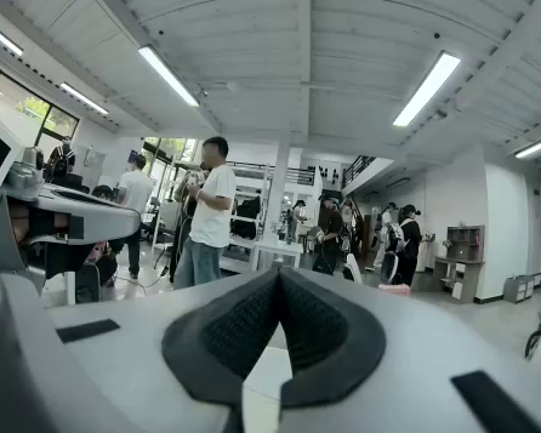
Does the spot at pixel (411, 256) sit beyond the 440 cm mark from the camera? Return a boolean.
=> False
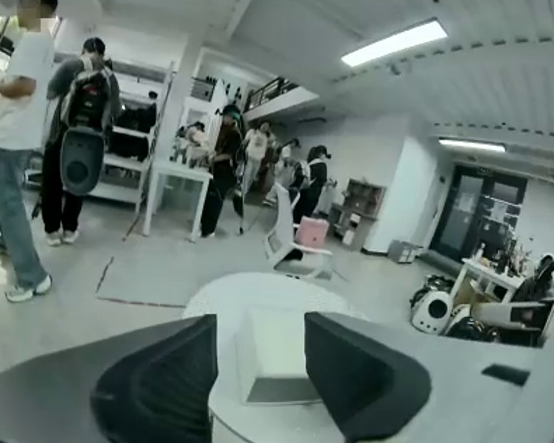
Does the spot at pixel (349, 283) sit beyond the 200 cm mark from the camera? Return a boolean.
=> True
